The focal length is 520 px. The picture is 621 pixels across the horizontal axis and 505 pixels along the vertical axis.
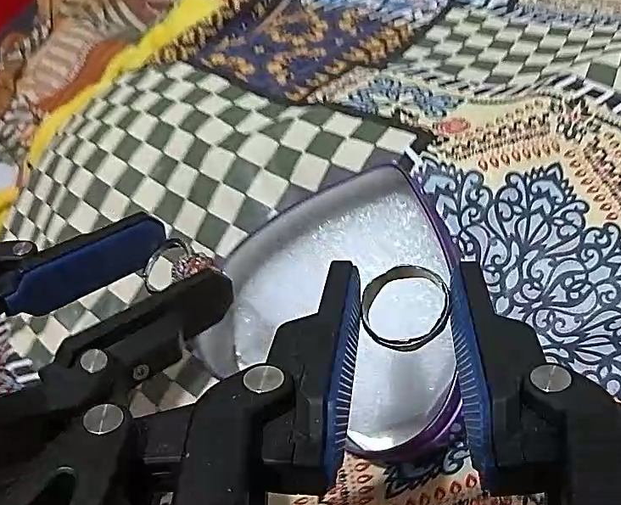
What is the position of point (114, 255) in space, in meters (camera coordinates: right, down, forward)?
(-0.062, 0.003, 0.158)

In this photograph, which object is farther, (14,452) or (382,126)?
(382,126)

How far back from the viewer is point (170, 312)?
13.8 cm

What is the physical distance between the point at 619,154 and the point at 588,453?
0.182 meters

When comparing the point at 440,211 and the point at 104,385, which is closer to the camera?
the point at 104,385

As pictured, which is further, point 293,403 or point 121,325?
point 121,325

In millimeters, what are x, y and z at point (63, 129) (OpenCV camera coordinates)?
(-173, -75, 326)

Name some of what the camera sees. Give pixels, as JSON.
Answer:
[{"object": "plain band", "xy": [407, 309]}]

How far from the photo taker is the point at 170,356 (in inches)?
5.21

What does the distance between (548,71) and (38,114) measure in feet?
2.200

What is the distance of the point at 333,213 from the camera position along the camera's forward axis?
203 mm

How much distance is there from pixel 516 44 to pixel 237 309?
0.740 ft

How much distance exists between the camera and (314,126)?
0.791 feet

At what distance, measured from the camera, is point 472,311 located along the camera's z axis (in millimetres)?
99

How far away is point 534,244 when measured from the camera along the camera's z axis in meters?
0.187

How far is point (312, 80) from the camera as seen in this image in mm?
284

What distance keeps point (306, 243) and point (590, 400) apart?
142 millimetres

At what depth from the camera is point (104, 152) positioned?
273mm
